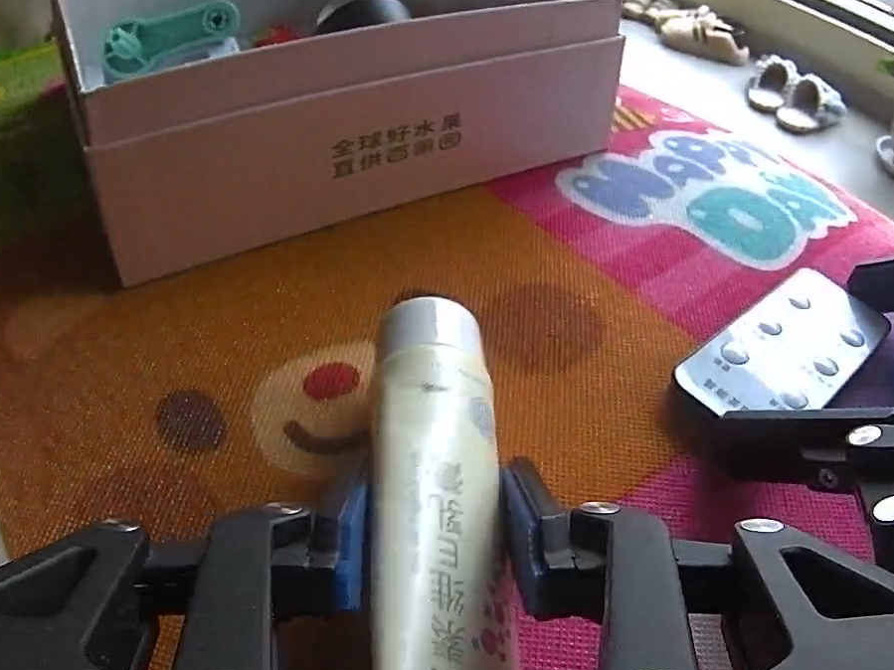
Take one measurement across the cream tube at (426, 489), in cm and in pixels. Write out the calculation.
True size ≈ 2.3 cm
Edges: (371, 494), (500, 484)
Size in pixels = √((500 - 371)² + (494 - 484)²) = 129 px
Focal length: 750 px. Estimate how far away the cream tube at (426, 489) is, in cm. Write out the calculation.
Depth = focal length · true size / size in pixels = 750 · 2.3 / 129 = 13.4 cm
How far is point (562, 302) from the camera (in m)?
0.224
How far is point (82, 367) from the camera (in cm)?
19.6
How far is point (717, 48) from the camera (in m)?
1.835
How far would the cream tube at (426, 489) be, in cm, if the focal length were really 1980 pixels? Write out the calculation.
Depth = focal length · true size / size in pixels = 1980 · 2.3 / 129 = 35.3 cm
